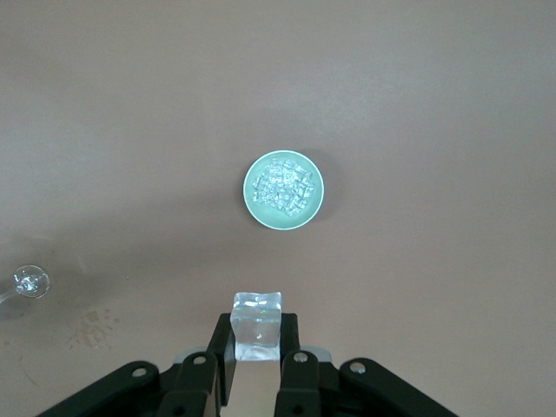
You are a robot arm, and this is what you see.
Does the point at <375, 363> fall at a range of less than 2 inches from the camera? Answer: No
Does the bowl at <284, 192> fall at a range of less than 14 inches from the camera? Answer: No
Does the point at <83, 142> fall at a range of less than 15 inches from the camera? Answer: No
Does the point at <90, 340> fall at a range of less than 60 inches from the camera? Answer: Yes
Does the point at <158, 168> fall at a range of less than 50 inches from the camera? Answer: Yes
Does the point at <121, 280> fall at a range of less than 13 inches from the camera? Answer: No
